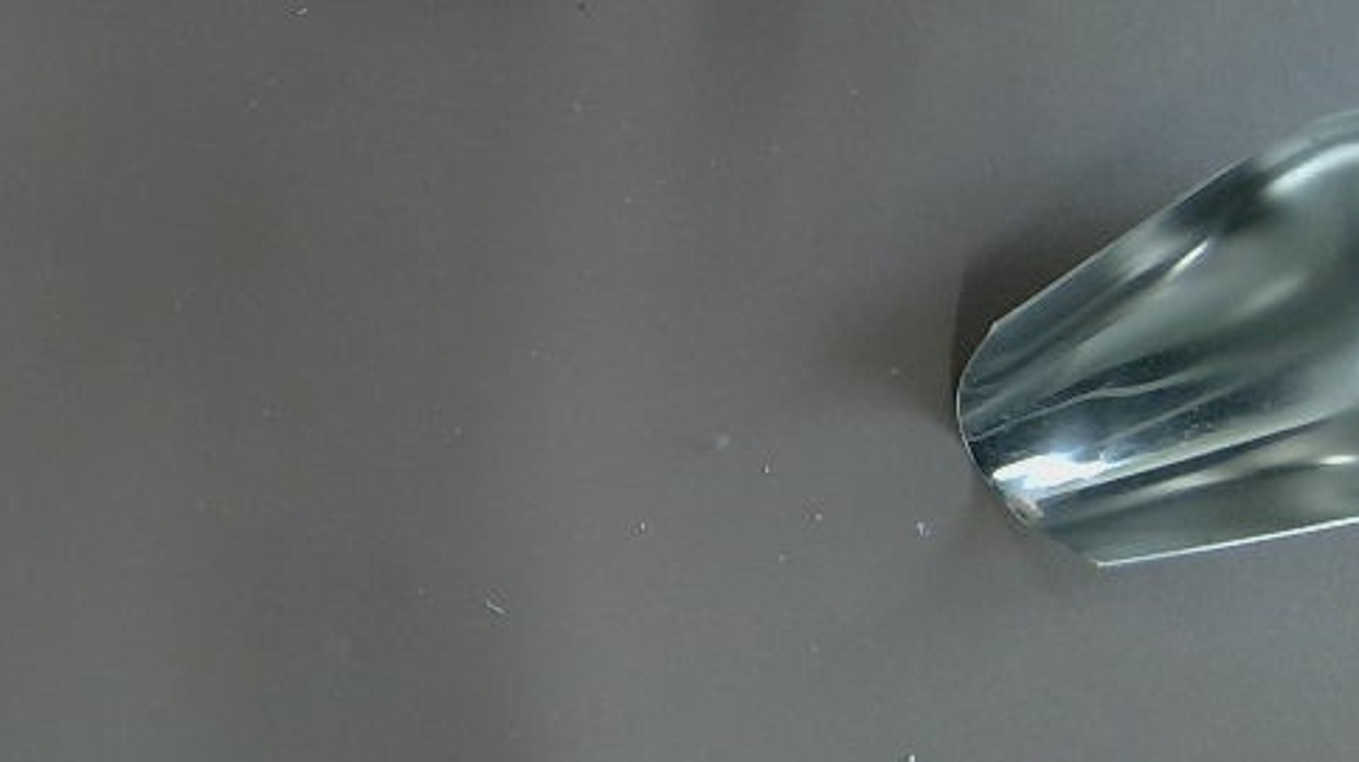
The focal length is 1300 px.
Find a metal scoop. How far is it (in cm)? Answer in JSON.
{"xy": [1208, 355], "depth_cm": 33.4}
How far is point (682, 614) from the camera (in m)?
0.359
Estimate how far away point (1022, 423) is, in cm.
34.6
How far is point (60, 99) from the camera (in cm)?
37.0
